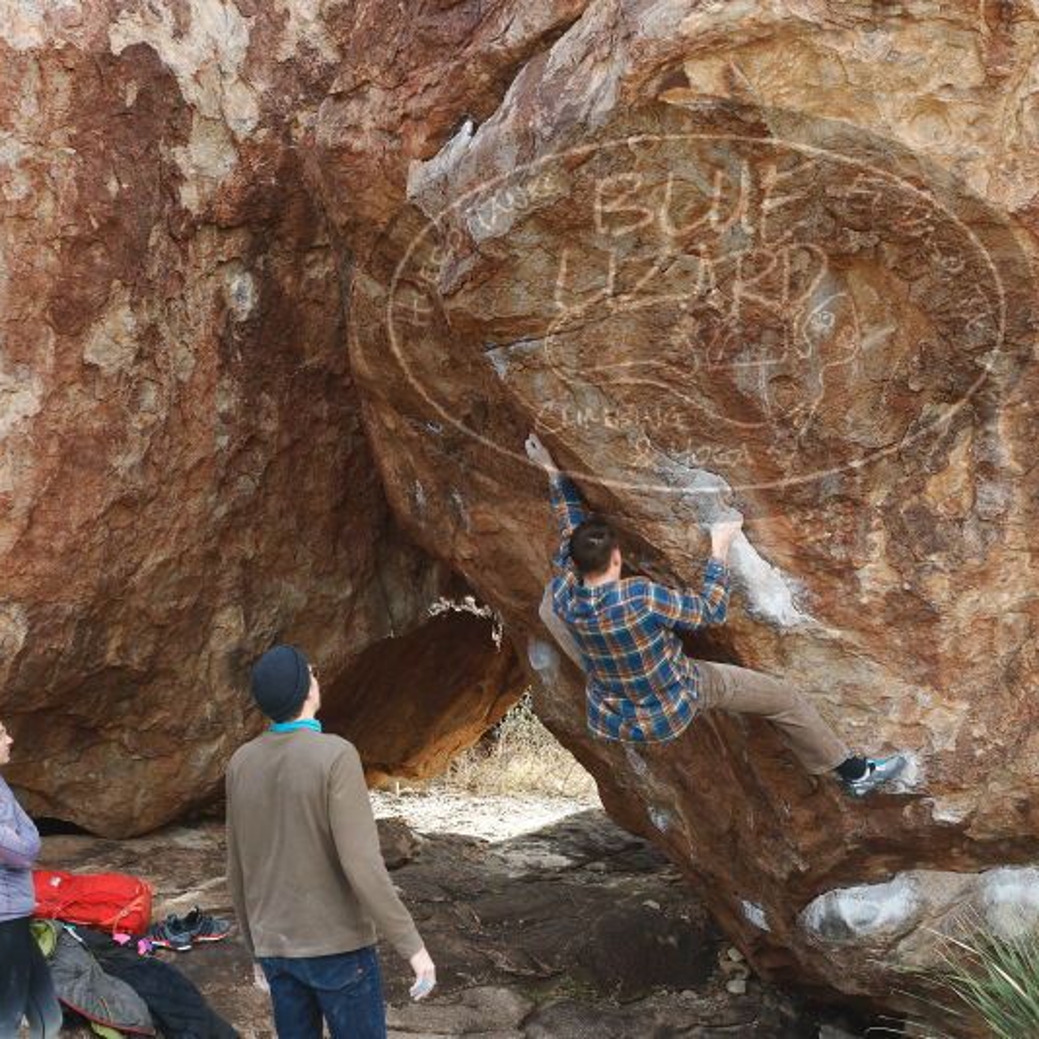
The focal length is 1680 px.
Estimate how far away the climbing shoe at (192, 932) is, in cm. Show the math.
Opposite edges: (143, 940), (228, 920)
Real size parallel to the image plane ≈ 32.3 cm
Size in the image = √((228 − 143)² + (940 − 920)²) = 87 px
Depth = focal length × real size / size in the image = 1680 × 32.3 / 87 = 623.7 cm
